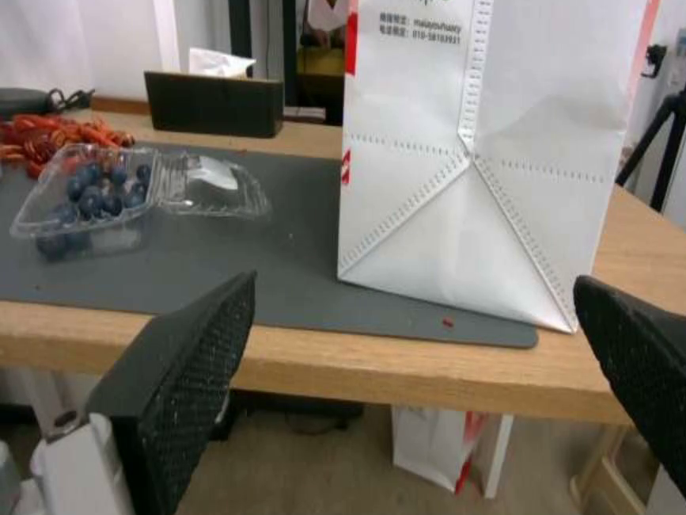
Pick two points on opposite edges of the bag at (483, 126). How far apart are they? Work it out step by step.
Real size ≈ 19.9 cm
Edge pixels: (345, 96), (618, 156)
Size in the image = √((618 − 345)² + (156 − 96)²) = 280 px
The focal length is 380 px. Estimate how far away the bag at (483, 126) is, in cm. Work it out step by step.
Distance = focal length × real size ÷ size in the image = 380 × 19.9 ÷ 280 = 27.0 cm
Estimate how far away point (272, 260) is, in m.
0.370
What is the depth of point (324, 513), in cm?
103.7
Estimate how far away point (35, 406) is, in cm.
104.6
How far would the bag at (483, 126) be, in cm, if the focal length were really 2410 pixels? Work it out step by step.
Distance = focal length × real size ÷ size in the image = 2410 × 19.9 ÷ 280 = 171.3 cm
